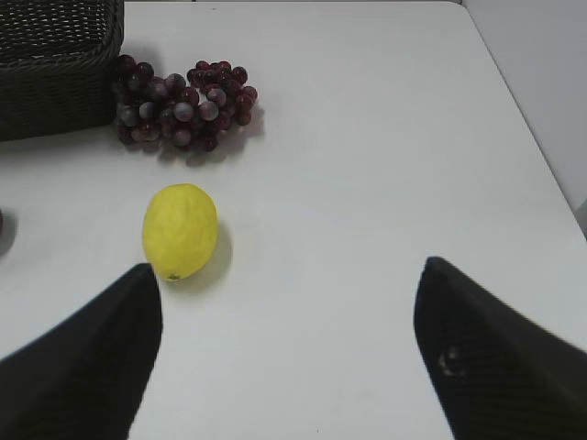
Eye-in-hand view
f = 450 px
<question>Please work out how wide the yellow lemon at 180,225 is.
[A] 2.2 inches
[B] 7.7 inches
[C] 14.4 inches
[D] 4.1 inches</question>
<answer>[A] 2.2 inches</answer>
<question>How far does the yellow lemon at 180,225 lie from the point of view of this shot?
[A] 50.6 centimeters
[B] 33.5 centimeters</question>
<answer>[B] 33.5 centimeters</answer>
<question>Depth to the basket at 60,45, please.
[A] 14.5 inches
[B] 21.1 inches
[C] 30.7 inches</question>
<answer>[B] 21.1 inches</answer>
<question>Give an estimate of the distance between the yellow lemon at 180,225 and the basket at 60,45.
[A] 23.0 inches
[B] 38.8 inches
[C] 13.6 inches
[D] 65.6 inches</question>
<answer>[C] 13.6 inches</answer>
